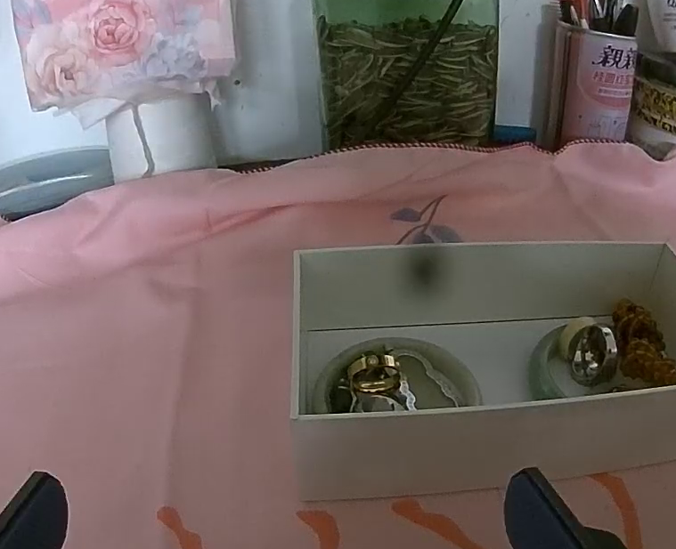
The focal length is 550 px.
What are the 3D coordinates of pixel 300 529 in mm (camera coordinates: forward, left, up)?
(176, 12, -89)

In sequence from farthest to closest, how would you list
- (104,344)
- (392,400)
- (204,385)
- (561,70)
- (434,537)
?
1. (561,70)
2. (104,344)
3. (204,385)
4. (392,400)
5. (434,537)

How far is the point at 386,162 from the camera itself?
0.31m

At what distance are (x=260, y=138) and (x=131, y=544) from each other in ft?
1.09

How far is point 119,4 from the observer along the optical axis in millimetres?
262

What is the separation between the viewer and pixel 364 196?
310 mm

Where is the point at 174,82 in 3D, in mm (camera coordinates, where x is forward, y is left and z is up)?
(290, 91, 112)

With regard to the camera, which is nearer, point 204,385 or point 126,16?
point 204,385

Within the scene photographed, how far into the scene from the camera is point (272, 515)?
0.18 m

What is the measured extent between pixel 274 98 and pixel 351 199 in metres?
0.15

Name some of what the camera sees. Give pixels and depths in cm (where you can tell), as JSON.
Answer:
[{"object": "silver ring", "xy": [591, 351]}, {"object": "white vivo box", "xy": [517, 447], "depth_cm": 16.9}, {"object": "amber bead bracelet", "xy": [646, 344]}, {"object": "gold ring", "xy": [371, 375]}]

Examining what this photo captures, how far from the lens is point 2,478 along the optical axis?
0.19 meters

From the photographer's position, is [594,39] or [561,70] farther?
[561,70]

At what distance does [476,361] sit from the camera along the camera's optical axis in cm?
24.0

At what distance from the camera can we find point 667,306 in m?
0.24

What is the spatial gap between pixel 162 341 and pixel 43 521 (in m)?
0.18

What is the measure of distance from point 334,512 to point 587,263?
0.16 meters

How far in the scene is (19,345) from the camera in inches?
9.85
